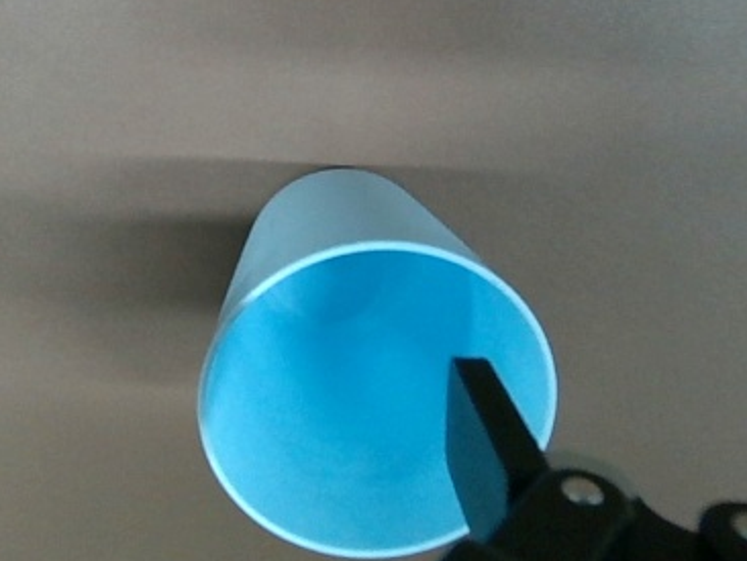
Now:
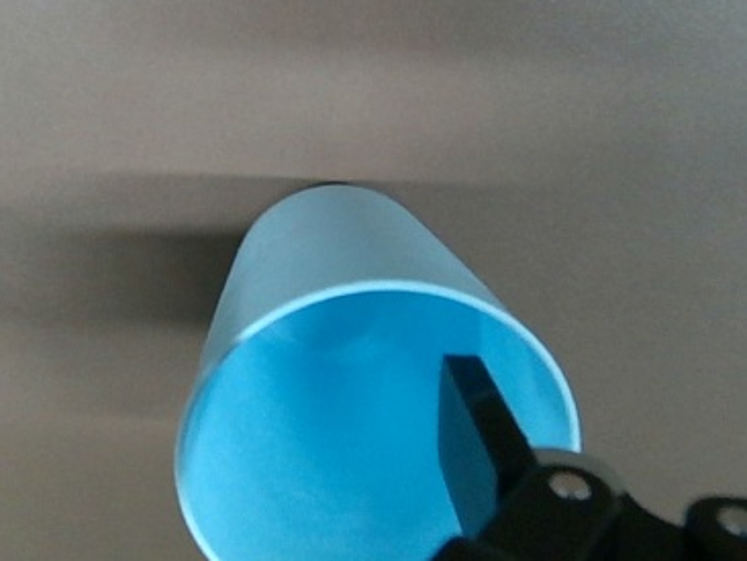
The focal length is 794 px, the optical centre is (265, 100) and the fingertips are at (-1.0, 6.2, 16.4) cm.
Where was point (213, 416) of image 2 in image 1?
[231, 370]
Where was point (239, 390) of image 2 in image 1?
[253, 352]
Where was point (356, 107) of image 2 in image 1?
[360, 98]
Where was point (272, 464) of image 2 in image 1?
[285, 419]
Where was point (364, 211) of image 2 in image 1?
[368, 193]
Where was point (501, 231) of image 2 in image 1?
[494, 212]
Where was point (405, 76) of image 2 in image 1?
[404, 69]
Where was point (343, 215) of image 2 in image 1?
[348, 193]
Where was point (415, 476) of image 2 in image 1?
[413, 430]
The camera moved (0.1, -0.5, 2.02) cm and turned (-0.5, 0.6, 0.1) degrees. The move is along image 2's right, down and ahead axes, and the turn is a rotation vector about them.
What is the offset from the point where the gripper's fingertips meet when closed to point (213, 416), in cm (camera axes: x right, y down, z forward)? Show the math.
Match in image 1: (231, 370)
Lens distortion: small
With the camera's turn undone = (231, 370) rotated by (0.5, -0.6, -0.1) degrees = (223, 362)
Shift in y = 362 - 416 = -54 px
Pixels from centre = 362 - 100 = 262 px
Depth = (focal length · move down - pixels from centre · move ahead) / shift = (794 · (-0.5) - 262 · 2.02) / (-54) = (-397 - 529.24) / (-54) = -926.24 / (-54) = 17.2 cm
Right of the camera = (x - centre x) · depth / focal length = (213 - 265) · 17.2 / 794 = -1.1 cm
Down from the camera = (y - centre y) · depth / focal length = (416 - 100) · 17.2 / 794 = 6.8 cm
Offset = (right, down, depth) - fingertips = (-1.1, 6.8, 17.2) - (-1.0, 6.2, 16.4) = (-0.1, 0.6, 0.8) cm
Is that point where the fingertips would close? maybe
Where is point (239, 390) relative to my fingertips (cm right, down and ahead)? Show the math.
Match in image 1: (253, 352)
Lens distortion: small
With the camera's turn undone = (253, 352) rotated by (0.5, -0.6, -0.1) degrees = (245, 344)
Shift in y = 344 - 390 = -46 px
Pixels from centre = 344 - 100 = 244 px
Depth = (focal length · move down - pixels from centre · move ahead) / shift = (794 · (-0.5) - 244 · 2.02) / (-46) = (-397 - 492.88) / (-46) = -889.88 / (-46) = 19.3 cm
Right of the camera = (x - centre x) · depth / focal length = (239 - 265) · 19.3 / 794 = -0.6 cm
Down from the camera = (y - centre y) · depth / focal length = (390 - 100) · 19.3 / 794 = 7.0 cm
Offset = (right, down, depth) - fingertips = (-0.6, 7.0, 19.3) - (-1.0, 6.2, 16.4) = (0.4, 0.8, 2.9) cm
Is that point where the fingertips would close? no
